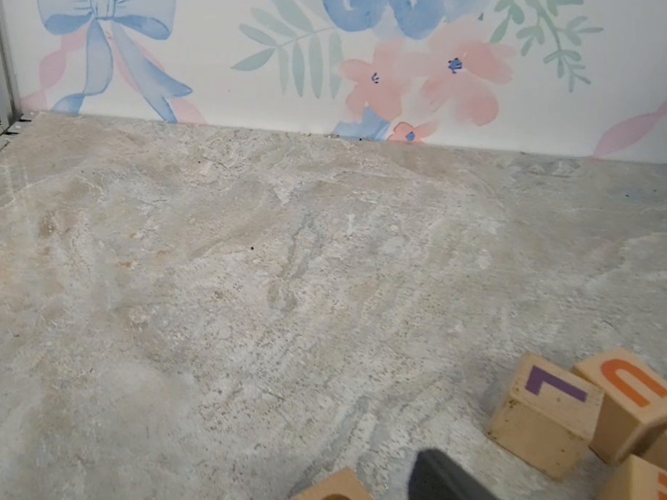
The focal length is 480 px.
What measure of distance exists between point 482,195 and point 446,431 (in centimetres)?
21.6

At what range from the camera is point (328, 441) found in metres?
0.238

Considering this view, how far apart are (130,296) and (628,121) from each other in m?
0.466

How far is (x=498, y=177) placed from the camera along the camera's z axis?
453mm

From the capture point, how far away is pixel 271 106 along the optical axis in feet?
1.581

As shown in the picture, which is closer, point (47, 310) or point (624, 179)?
point (47, 310)

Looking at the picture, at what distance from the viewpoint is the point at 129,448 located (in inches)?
8.28

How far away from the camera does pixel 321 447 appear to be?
23.6 centimetres

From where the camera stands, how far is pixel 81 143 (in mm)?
390

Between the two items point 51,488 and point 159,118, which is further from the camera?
point 159,118

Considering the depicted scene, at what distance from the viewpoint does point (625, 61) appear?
49.1 centimetres

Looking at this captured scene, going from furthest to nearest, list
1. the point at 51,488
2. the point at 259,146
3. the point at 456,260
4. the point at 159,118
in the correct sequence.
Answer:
1. the point at 159,118
2. the point at 259,146
3. the point at 456,260
4. the point at 51,488

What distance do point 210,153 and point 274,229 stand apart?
11.2 centimetres

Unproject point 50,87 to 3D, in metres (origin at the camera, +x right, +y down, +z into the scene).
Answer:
(-0.296, -0.160, 0.444)

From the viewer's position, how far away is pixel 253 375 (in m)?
0.255

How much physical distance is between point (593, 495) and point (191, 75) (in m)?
0.403

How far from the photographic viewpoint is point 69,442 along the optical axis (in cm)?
20.4

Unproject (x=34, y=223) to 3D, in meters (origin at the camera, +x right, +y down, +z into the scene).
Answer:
(-0.211, -0.015, 0.303)

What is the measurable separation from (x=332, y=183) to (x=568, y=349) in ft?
0.589

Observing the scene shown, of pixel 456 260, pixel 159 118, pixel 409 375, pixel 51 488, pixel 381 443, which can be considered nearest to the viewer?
pixel 51 488

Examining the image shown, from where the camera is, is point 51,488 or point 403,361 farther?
point 403,361

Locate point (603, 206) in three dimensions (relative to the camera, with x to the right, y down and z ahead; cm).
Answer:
(19.0, -3.5, 44.1)

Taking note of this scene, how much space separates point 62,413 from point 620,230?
38.7cm
